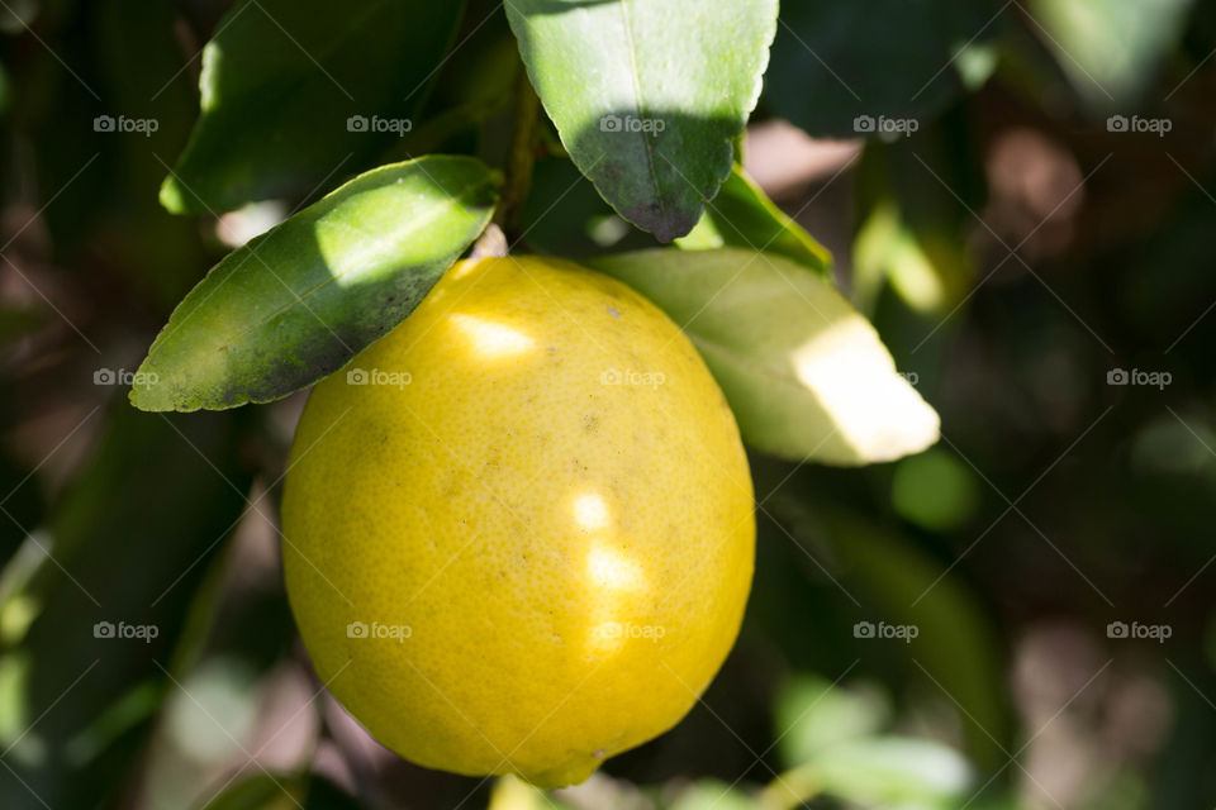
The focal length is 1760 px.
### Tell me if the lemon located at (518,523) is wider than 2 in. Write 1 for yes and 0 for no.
1

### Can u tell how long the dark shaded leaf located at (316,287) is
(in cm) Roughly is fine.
I'd put the dark shaded leaf located at (316,287) at 6 cm.

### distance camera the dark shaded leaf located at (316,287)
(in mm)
Approximately 249 mm.

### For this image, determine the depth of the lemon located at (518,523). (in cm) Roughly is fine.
Its depth is about 25 cm.

